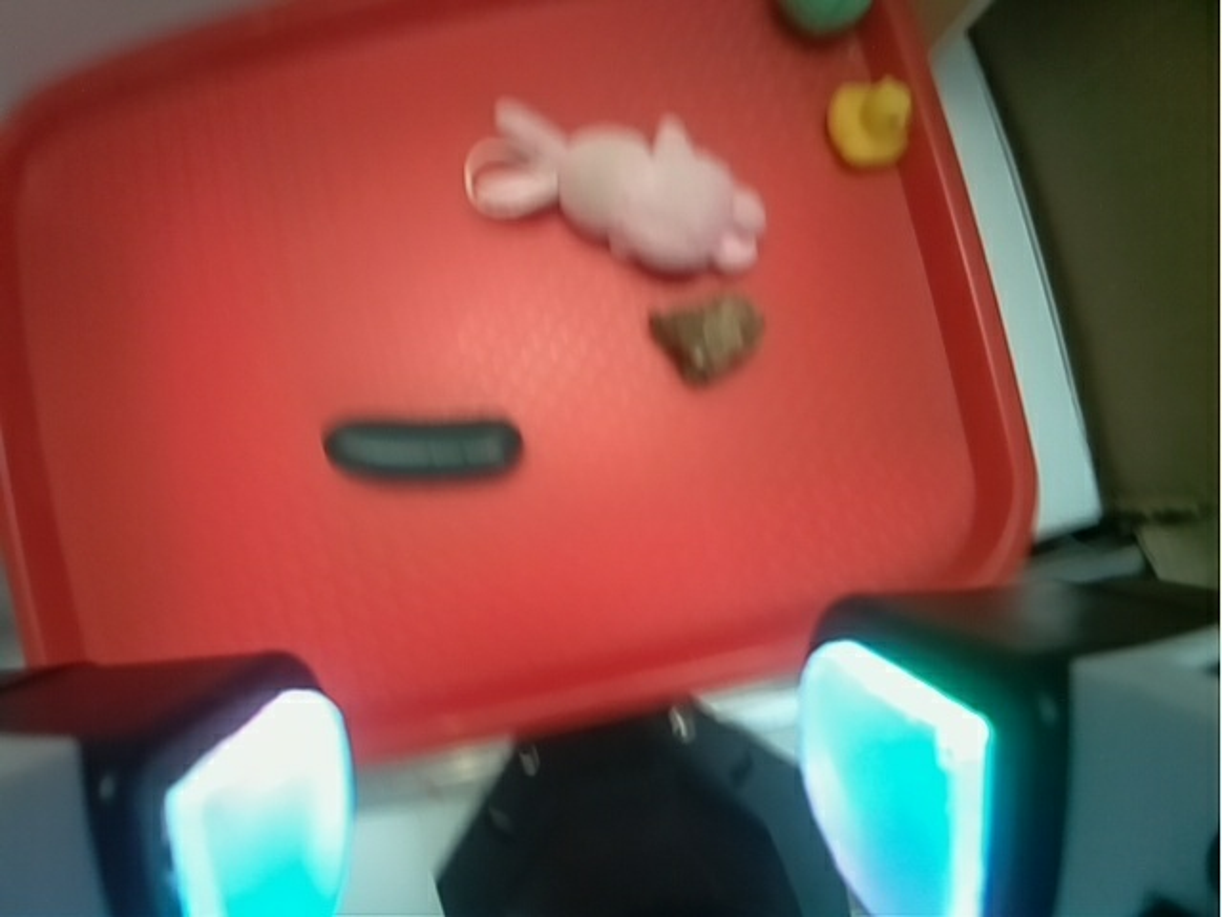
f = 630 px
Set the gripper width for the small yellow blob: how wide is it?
3.1 cm.
